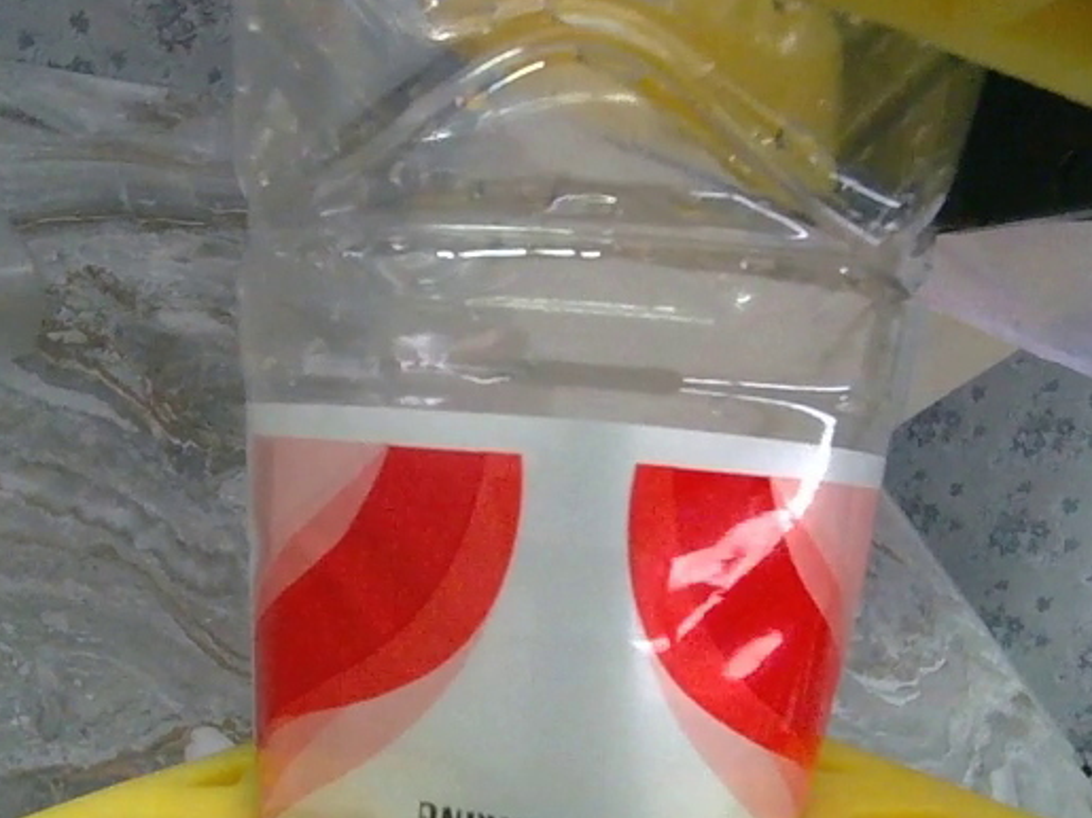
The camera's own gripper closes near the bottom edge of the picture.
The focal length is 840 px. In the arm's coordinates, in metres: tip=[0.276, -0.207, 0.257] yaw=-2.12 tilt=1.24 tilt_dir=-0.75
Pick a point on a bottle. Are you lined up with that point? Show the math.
Bottle: pixel (590, 210)
Spot straight below the gripper: (505, 778)
Offset right in the picture ≈ -0.025 m (measured in the arm's xy plane; from this camera angle, the point appears right of the landing spot)
Offset up in the picture ≈ 0.014 m
Picture right, in the arm's axes = (cos(yaw), sin(yaw)) = (cos(-2.12), sin(-2.12)) = (-0.522, -0.853)
Picture up, in the arm's axes = (-sin(yaw), cos(yaw)) = (0.853, -0.522)
Move = offset right × picture right + offset up × picture up = -0.025 × (-0.522, -0.853) + 0.014 × (0.853, -0.522) = (0.025, 0.014) m
New position = tip + move = (0.276, -0.207) + (0.025, 0.014) = (0.301, -0.193) m
Distance to move = √(0.025² + 0.014²) = 0.029 m
Lined up (within 0.02 m)? 0.029 ≥ 0.02, so no
